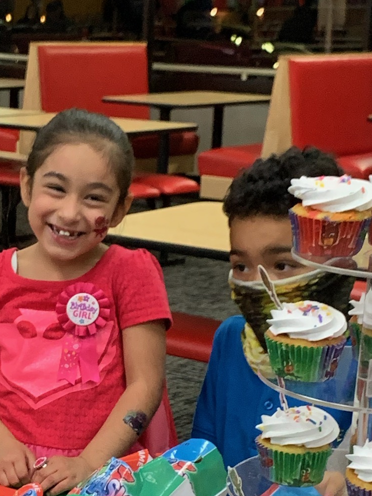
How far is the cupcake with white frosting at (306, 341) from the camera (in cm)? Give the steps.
Endpoints: (265, 340), (345, 340)
Physical span: about 7.4 cm
Span in pixels = 345 - 265 = 80 px
Focal length: about 1130 px
Depth = focal length * physical span / span in pixels = 1130 * 7.4 / 80 = 104.5 cm
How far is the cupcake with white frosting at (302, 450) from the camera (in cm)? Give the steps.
Endpoints: (256, 438), (337, 437)
Physical span: about 7.7 cm
Span in pixels = sqrt((337 - 256)^2 + (438 - 437)^2) = 81 px
Depth = focal length * physical span / span in pixels = 1130 * 7.7 / 81 = 107.4 cm
